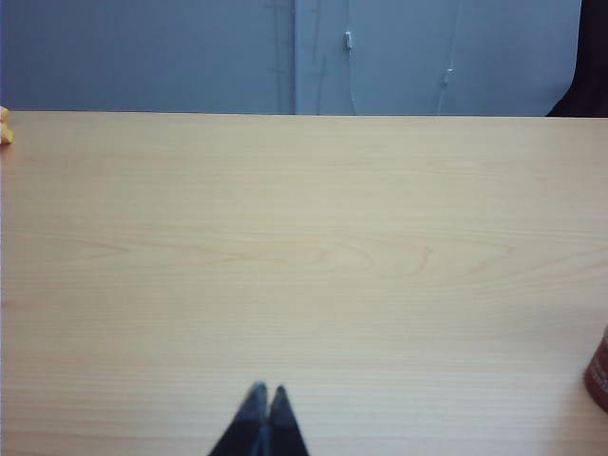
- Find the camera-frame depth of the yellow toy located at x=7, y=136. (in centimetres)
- 59.0 cm
